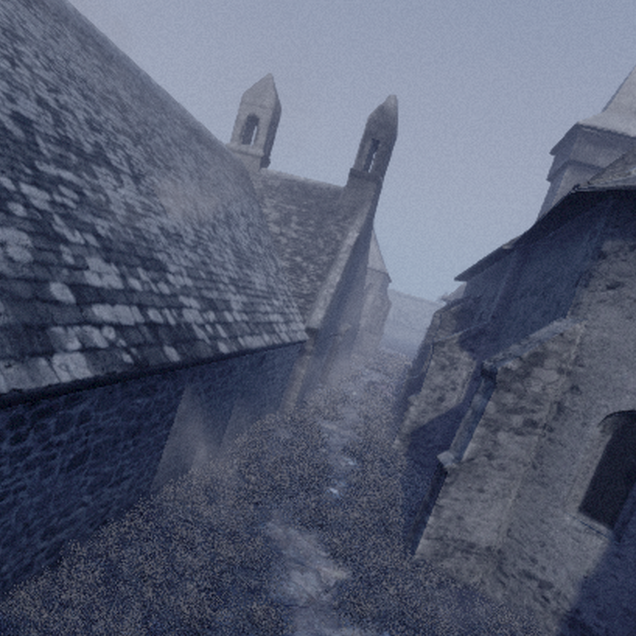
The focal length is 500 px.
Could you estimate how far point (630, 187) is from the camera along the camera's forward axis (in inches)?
321

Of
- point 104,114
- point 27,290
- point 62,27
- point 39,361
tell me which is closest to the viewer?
point 39,361

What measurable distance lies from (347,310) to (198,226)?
45.0ft

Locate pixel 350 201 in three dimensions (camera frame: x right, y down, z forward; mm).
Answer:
(1271, -4891, 22500)

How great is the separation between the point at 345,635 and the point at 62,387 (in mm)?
5008

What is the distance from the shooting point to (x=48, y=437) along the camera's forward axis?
195 inches

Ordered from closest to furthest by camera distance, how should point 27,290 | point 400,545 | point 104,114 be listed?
point 27,290 → point 400,545 → point 104,114

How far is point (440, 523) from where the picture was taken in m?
8.75

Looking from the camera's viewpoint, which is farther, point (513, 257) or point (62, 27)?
point (513, 257)

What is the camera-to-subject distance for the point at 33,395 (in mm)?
4308

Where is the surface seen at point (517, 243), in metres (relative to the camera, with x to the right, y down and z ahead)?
(5.46, -1.97, 14.81)

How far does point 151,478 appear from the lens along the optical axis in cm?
784

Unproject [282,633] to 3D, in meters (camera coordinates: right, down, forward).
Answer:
(-0.46, 4.00, 5.84)

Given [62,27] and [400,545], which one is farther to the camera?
[62,27]

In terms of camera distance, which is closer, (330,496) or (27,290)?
(27,290)

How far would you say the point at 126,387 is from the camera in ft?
20.6

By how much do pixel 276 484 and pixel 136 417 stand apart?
14.0 feet

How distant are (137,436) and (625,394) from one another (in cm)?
742

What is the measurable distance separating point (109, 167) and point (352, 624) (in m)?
8.48

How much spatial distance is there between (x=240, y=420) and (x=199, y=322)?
4196 millimetres

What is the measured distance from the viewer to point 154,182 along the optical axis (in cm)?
1074

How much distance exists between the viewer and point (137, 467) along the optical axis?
7217 millimetres

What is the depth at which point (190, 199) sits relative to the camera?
12469 millimetres
